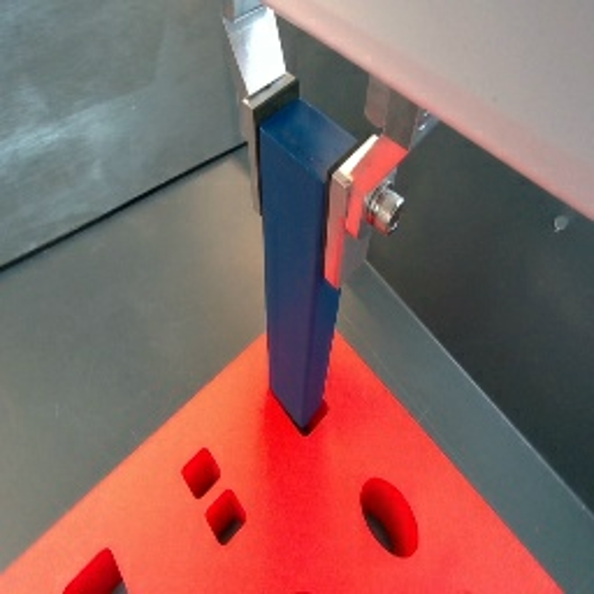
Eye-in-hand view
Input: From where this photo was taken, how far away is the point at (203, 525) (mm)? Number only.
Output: 201
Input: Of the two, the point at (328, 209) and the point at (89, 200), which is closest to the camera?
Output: point at (328, 209)
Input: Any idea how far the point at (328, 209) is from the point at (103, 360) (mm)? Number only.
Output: 254
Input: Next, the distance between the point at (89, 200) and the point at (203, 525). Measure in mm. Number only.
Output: 290
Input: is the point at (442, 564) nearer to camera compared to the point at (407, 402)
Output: Yep.
